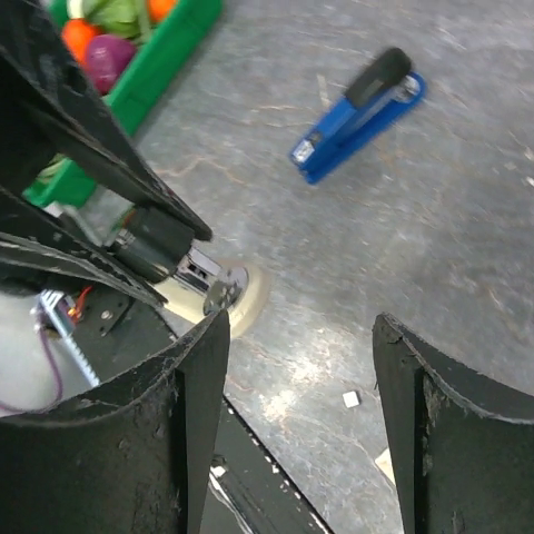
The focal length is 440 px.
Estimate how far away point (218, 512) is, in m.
0.44
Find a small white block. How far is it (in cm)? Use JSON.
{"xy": [349, 397], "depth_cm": 40.4}
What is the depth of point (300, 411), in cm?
42.7
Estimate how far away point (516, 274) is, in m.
0.37
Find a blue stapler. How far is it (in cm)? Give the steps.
Position in the image: (387, 88)
Edges: (298, 168), (410, 68)
Span in the image = √((410 - 298)² + (168 - 68)²) = 150 px
Actual span ≈ 13.9 cm
Distance from the camera = focal length · actual span / span in the image = 440 · 13.9 / 150 = 40.8 cm
